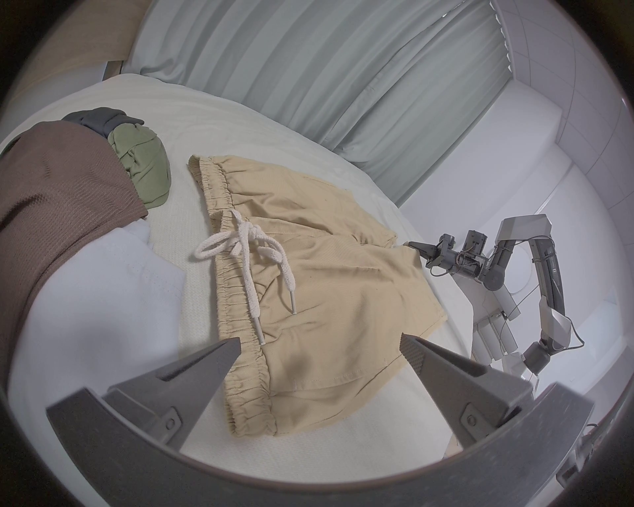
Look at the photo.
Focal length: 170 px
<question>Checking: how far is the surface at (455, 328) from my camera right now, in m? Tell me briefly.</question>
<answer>The surface at (455, 328) lies at roughly 0.409m from the camera.</answer>
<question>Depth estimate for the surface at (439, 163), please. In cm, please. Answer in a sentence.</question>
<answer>Looking through the camera, the surface at (439, 163) is about 164.1cm away.</answer>
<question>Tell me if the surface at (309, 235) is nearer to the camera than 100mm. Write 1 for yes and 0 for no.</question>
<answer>0</answer>
